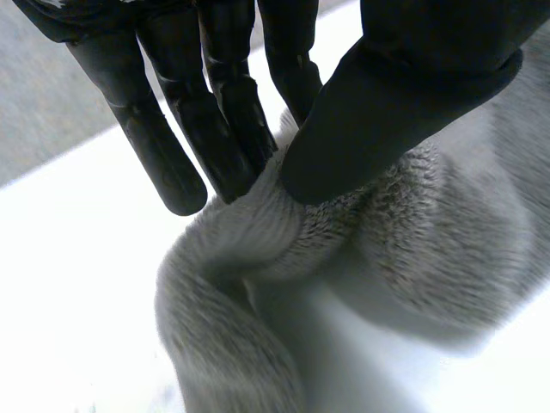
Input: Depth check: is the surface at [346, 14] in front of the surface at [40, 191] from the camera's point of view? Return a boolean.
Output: false
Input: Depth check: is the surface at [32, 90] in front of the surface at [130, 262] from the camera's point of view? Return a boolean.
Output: false
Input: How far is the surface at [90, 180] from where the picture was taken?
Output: about 53.5 centimetres
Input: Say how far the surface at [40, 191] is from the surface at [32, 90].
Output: about 17.0 centimetres
